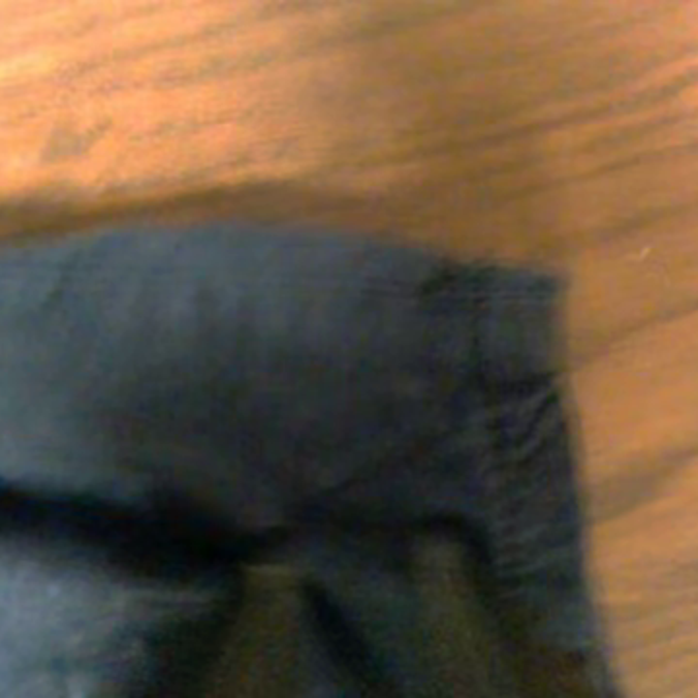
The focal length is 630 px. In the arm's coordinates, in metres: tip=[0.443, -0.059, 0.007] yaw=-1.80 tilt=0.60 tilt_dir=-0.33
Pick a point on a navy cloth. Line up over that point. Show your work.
Navy cloth: pixel (70, 419)
Where the gripper would land: (348, 560)
Gap right in the image ~ -0.049 m
Gap up in the image ~ 0.024 m
Image right, in the arm's axes = (cos(yaw), sin(yaw)) = (cos(-1.80), sin(-1.80)) = (-0.227, -0.974)
Image up, in the arm's axes = (-sin(yaw), cos(yaw)) = (0.974, -0.227)
Move = gap right * image right + gap up * image up = -0.049 * (-0.227, -0.974) + 0.024 * (0.974, -0.227) = (0.034, 0.042) m
Target = tip + move = (0.443, -0.059) + (0.034, 0.042) = (0.477, -0.017) m
Length of the move = sqrt(0.034**2 + 0.042**2) = 0.054 m
Lined up before the move (within 0.02 m)? 0.054 >= 0.02, so no
